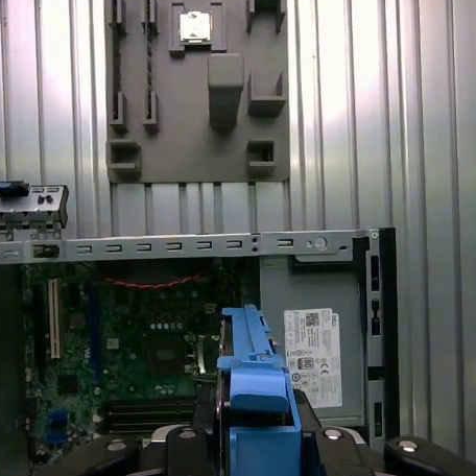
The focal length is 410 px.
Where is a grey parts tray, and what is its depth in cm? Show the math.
Position in the image: (197, 71)
Edge pixels: (108, 87), (287, 85)
Size in the image = √((287 − 108)² + (87 − 85)²) = 179 px
True size ≈ 19.2 cm
Distance from the camera = focal length × true size / size in the image = 410 × 19.2 / 179 = 44.0 cm
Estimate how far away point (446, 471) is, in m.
0.10
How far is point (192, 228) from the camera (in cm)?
47.7
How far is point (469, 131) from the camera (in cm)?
48.3
